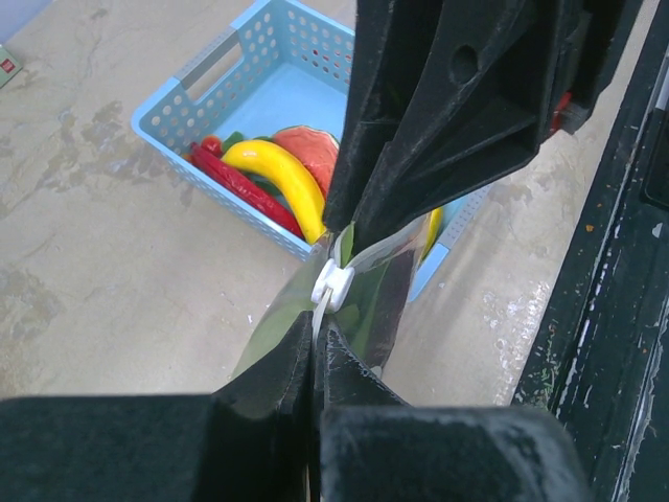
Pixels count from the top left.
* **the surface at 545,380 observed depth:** 14.3 in
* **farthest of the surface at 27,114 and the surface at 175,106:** The surface at 27,114
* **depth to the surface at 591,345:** 14.6 in
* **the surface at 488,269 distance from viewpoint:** 15.7 in
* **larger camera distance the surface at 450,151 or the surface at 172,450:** The surface at 450,151
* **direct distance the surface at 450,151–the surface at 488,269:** 11.4 in
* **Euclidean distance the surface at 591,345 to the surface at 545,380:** 2.2 in
